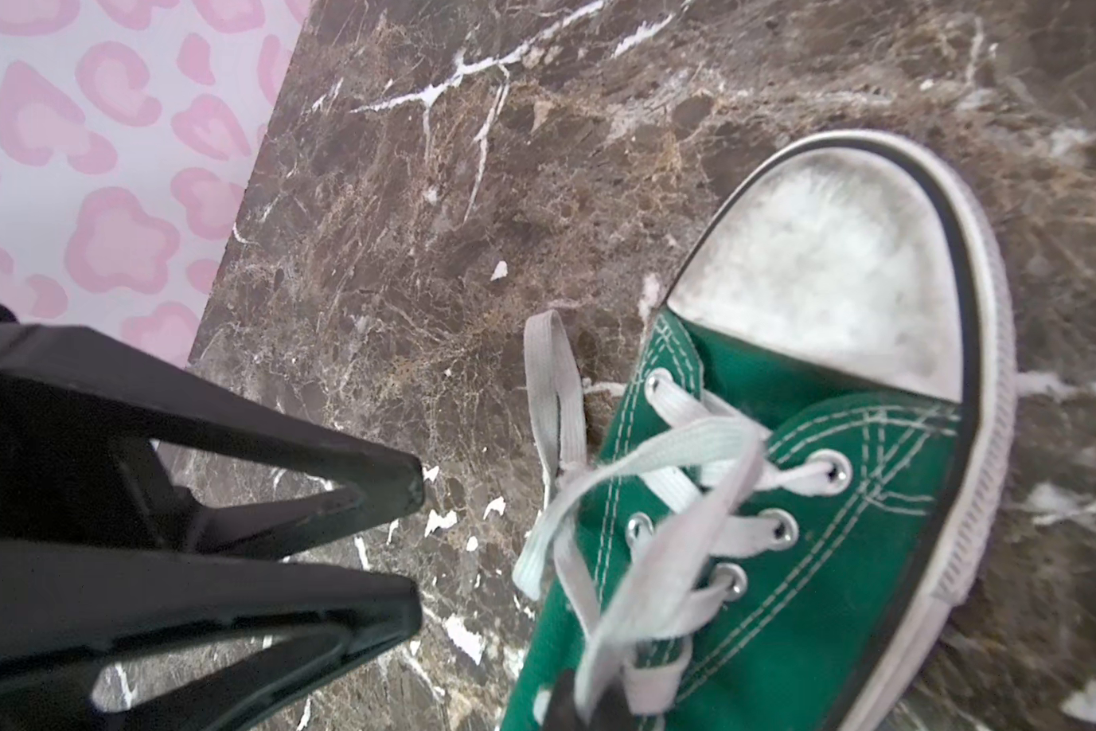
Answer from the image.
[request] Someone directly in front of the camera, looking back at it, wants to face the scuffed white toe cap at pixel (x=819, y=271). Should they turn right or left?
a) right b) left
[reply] b)
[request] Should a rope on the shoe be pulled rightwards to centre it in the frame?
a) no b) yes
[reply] a)
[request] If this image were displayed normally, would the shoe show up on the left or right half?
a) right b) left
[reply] a)
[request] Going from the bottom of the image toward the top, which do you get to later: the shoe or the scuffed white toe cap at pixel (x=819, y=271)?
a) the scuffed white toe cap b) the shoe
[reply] a)
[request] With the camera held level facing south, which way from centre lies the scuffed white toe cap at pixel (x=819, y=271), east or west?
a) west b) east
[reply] a)
